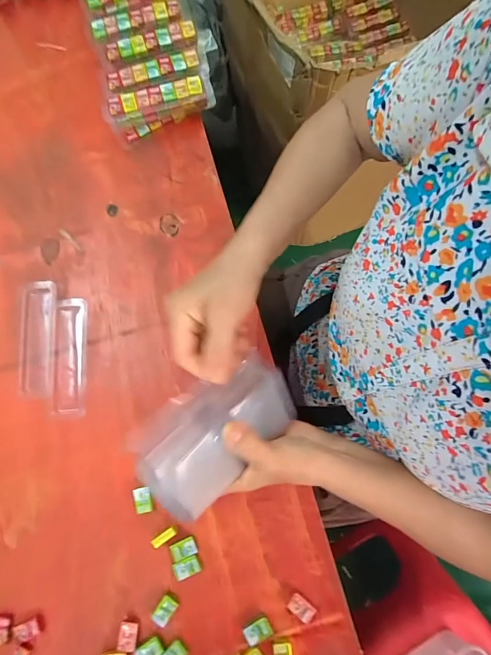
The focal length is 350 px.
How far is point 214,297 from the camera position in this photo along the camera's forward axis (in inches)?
10.58

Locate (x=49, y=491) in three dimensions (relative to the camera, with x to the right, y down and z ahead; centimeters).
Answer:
(-21.4, 17.8, 37.7)

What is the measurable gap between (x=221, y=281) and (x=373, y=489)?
22.7 centimetres

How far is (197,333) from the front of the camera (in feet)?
0.91

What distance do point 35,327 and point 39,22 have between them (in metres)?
0.44

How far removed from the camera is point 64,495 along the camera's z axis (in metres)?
0.38

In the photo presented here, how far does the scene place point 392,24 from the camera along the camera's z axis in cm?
78.7

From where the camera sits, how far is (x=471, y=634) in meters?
0.57

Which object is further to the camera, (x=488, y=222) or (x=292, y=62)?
(x=292, y=62)

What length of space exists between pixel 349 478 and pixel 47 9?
0.72 metres

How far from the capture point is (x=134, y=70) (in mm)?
438

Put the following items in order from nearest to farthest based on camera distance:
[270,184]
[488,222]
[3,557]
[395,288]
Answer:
1. [488,222]
2. [395,288]
3. [270,184]
4. [3,557]

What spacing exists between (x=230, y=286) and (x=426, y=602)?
679 millimetres

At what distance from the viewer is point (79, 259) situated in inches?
16.98

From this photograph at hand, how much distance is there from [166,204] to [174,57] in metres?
0.19

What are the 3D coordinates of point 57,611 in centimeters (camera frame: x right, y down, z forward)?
(-19.3, 29.0, 35.4)

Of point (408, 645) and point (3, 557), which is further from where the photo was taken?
point (408, 645)

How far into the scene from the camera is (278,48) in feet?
1.85

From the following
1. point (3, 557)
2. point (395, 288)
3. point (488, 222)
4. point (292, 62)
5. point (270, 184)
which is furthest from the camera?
point (292, 62)

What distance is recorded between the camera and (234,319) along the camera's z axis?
0.870 ft

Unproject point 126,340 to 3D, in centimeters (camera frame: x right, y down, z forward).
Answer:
(-14.2, 1.6, 41.2)

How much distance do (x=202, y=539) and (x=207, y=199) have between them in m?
0.39

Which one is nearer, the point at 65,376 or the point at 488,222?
the point at 488,222
